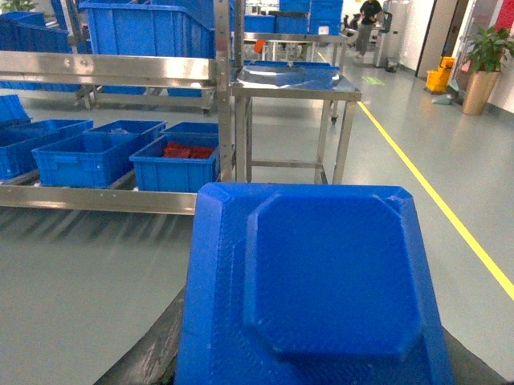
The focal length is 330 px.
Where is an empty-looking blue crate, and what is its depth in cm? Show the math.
Pixel: (332, 257)
Opposite edges: (186, 283), (431, 283)
Size in the image = 431 - 186 = 245 px
Actual size ≈ 4.9 cm
Depth = focal length · actual size / size in the image = 330 · 4.9 / 245 = 6.6 cm
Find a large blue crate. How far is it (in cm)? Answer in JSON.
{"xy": [17, 166], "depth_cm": 150.4}
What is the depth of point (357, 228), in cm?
6.5
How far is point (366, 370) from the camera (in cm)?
6.2
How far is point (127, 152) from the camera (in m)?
1.63
